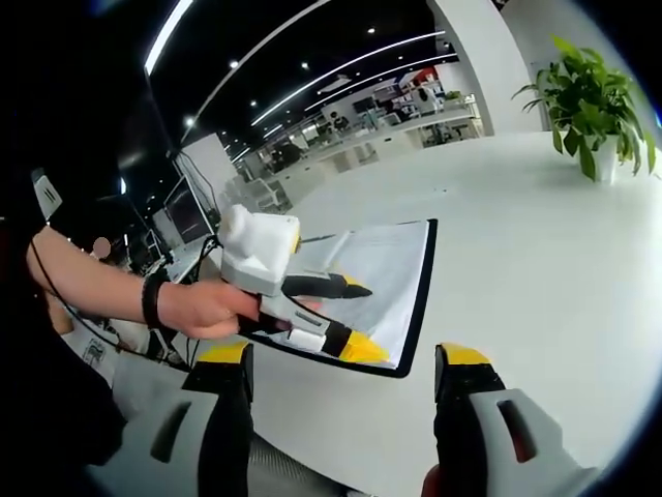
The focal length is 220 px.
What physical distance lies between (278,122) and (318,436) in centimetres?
567.2

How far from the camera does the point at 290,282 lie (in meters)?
0.245

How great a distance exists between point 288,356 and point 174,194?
75.7 cm

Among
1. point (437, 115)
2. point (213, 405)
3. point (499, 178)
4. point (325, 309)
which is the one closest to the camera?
point (213, 405)

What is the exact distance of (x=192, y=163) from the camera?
3512 millimetres

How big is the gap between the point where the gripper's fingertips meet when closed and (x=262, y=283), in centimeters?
9.9

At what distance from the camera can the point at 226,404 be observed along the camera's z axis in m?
0.074

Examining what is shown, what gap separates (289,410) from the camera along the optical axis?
214mm

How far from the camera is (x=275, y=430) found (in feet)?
0.633

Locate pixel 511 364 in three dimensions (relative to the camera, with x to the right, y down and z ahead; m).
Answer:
(0.170, 0.110, 0.144)

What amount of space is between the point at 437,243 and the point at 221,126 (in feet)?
17.850

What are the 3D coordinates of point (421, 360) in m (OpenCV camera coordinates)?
(0.089, 0.116, 0.205)

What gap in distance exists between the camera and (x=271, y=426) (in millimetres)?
199

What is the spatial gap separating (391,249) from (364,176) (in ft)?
2.100

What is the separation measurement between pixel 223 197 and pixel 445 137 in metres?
4.621

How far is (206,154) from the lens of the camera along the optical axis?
3745mm

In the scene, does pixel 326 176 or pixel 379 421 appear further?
pixel 326 176

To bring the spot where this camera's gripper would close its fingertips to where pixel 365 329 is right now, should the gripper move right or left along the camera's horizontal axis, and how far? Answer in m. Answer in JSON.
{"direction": "right", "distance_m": 0.029}

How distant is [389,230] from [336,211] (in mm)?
294

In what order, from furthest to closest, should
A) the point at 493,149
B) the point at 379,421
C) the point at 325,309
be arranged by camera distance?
the point at 493,149 > the point at 325,309 > the point at 379,421

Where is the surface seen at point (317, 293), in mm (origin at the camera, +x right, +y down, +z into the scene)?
(-27, 49, 266)

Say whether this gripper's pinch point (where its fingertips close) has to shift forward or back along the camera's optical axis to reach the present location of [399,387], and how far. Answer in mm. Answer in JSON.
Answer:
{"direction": "forward", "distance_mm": 65}

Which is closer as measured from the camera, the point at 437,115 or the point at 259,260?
the point at 259,260

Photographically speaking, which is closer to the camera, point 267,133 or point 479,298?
point 479,298

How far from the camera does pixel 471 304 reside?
22.8 cm

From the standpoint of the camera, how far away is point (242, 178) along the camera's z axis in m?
3.634

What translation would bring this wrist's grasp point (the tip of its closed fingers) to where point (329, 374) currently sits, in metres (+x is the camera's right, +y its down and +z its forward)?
(-0.016, 0.088, 0.116)
